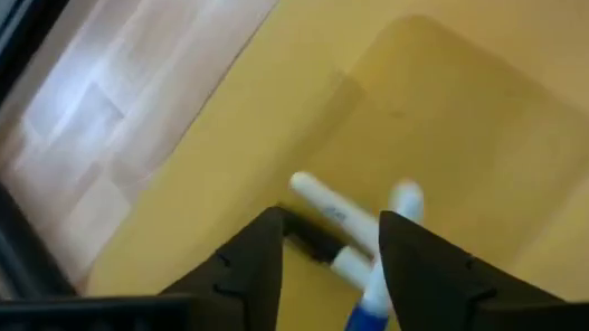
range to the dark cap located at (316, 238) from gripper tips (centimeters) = 6.5
